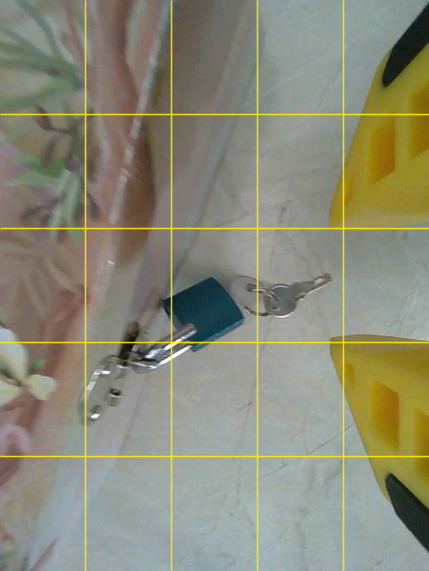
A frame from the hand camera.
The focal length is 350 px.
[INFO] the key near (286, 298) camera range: 15.6 centimetres.
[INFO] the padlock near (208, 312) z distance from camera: 14.0 centimetres.
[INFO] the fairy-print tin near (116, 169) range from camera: 6.8 centimetres.
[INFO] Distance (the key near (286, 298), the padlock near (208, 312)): 3.8 centimetres.
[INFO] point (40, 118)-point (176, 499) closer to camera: Point (40, 118).
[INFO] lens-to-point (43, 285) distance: 8.0 centimetres.
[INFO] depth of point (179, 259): 14.8 centimetres.
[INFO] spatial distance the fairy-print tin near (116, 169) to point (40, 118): 1.8 centimetres.
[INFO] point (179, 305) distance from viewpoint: 14.1 centimetres.
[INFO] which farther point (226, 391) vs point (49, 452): Point (226, 391).
